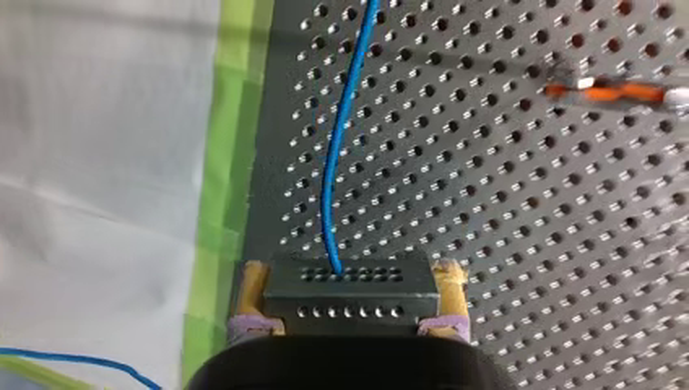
> Does the point at (73, 93) appear closer to the camera than the point at (420, 127) in this picture?
no
> Give me the depth of the point at (369, 143). Report lengths in centimetres.
34.3
> Please report the distance between the lens and the point at (403, 195). Report lengths in centimetres.
34.6
> In terms of distance to the camera, which is greater: the point at (577, 350) or the point at (207, 177)?
point at (207, 177)
> what depth is the point at (670, 112) at
Report lengths in centimetres.
28.3
